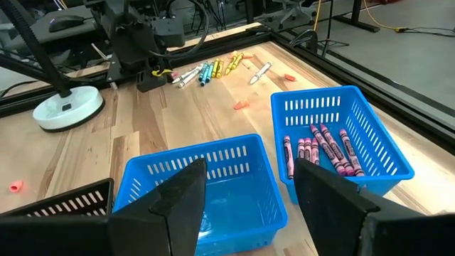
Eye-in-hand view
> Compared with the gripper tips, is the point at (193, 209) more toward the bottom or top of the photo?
bottom
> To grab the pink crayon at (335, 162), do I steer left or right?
right
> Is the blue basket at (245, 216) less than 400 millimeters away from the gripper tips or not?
yes
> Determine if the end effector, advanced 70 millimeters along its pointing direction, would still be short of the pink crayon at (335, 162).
yes
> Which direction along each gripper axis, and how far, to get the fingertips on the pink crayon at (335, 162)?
right by 114 millimeters, then down by 81 millimeters, then forward by 149 millimeters
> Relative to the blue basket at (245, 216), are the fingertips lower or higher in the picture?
higher
